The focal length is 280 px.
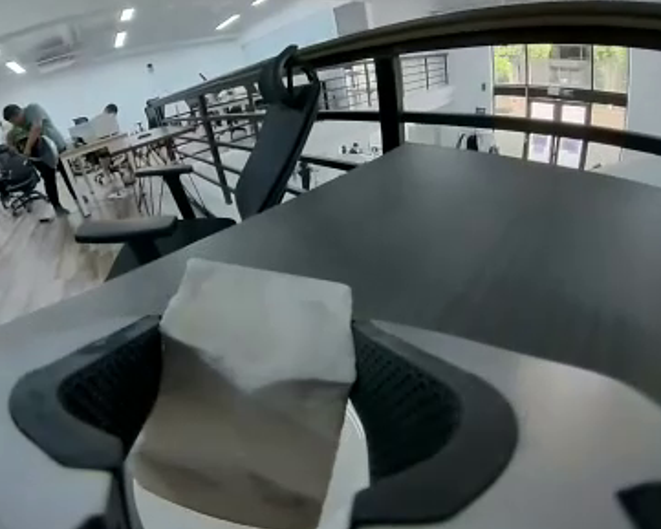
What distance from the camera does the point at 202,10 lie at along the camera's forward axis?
4171 mm

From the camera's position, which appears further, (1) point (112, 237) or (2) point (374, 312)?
(1) point (112, 237)

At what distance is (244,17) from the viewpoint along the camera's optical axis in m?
4.546

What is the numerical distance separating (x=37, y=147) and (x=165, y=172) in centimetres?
286.4

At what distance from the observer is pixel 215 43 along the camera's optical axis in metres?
4.852

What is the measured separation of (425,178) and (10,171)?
18.707 feet

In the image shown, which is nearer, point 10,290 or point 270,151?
point 270,151

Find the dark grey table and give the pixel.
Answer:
(553, 251)

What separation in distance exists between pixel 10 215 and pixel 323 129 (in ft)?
18.330

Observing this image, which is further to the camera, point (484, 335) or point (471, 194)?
point (471, 194)

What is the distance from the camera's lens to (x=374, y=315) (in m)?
0.250

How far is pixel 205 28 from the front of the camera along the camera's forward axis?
451.9 centimetres

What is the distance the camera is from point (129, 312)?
9.58 inches

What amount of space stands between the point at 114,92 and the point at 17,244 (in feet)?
17.866

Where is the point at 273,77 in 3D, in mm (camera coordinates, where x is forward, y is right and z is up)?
(587, -127, 471)

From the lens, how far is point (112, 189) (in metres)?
2.859

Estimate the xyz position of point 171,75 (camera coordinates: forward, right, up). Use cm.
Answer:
(486.7, -373.1, 447.5)

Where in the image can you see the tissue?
[251, 392]

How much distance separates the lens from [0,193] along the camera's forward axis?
254.2 cm
